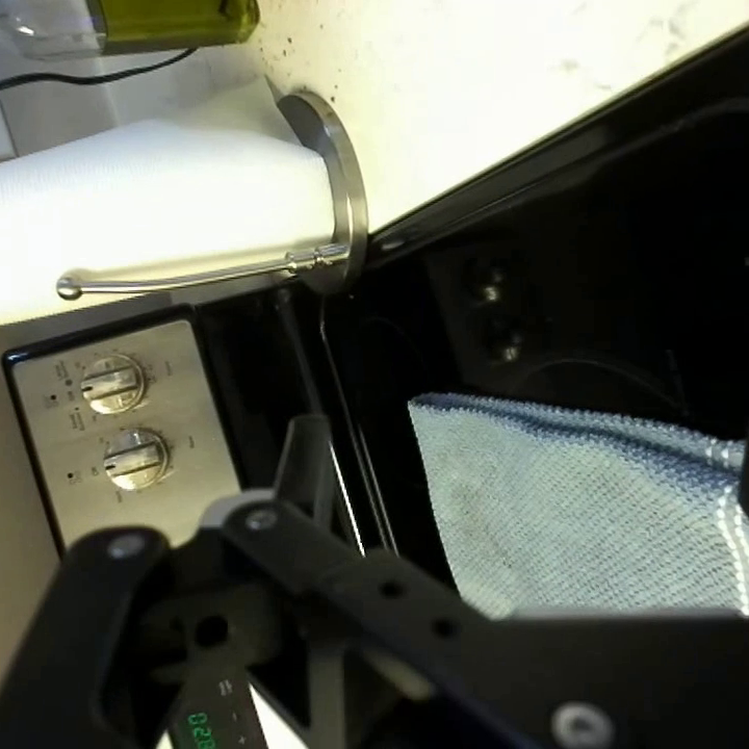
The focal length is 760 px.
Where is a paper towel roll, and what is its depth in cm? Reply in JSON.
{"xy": [133, 213], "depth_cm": 54.8}
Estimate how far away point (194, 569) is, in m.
0.112
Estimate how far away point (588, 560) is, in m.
0.439
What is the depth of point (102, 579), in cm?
10.0
